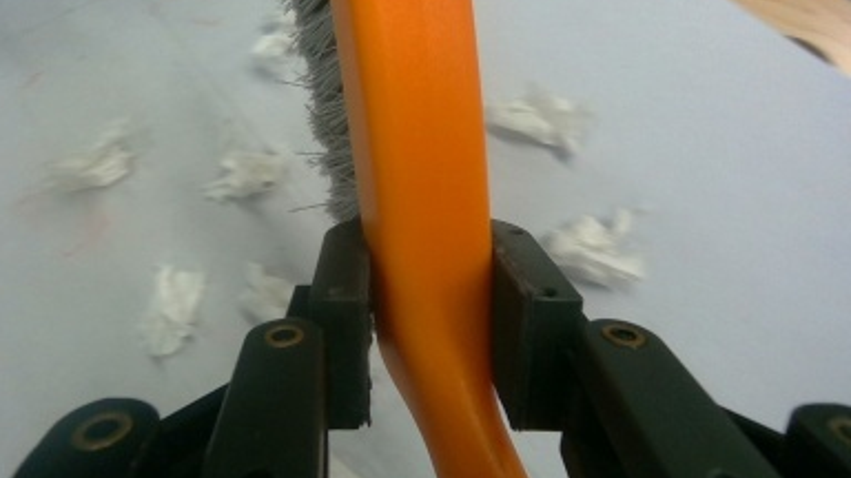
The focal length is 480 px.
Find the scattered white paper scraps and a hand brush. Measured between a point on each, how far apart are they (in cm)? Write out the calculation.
Scattered white paper scraps: pixel (244, 171), depth ≈ 23.5 cm
Hand brush: pixel (411, 133), depth ≈ 8.2 cm
Gap in the image plane ≈ 7.2 cm
Depth gap = 23.5 - 8.2 = 15.3 cm
Distance = sqrt(gap in the image plane^2 + depth gap^2) = sqrt(7.2^2 + 15.3^2) = 16.9 cm
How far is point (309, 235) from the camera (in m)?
0.23
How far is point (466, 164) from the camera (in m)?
0.08
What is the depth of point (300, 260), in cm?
22.9
